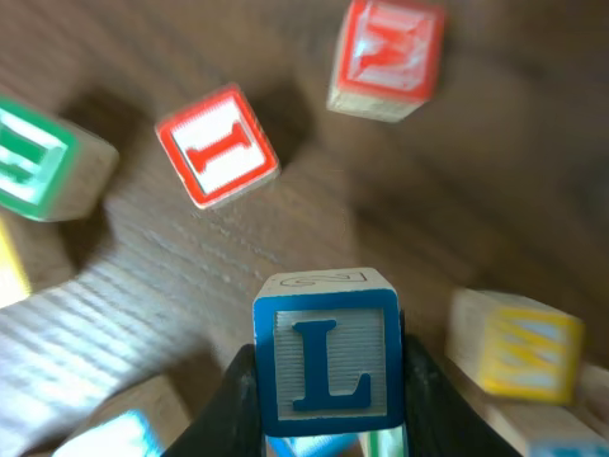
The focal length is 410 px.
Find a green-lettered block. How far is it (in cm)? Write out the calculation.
Position in the image: (36, 164)
Endpoints: (11, 210), (56, 119)
Span in the image = √((56 − 11)² + (210 − 119)²) = 102 px
Physical span ≈ 3.2 cm
Depth = focal length × physical span ÷ span in the image = 410 × 3.2 ÷ 102 = 12.9 cm
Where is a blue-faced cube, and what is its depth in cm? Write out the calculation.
Position in the image: (326, 311)
Endpoints: (257, 357), (400, 347)
Span in the image = √((400 − 257)² + (357 − 347)²) = 143 px
Physical span ≈ 3.0 cm
Depth = focal length × physical span ÷ span in the image = 410 × 3.0 ÷ 143 = 8.6 cm
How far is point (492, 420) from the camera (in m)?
0.173
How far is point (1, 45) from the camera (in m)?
0.153
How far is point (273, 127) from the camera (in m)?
0.162
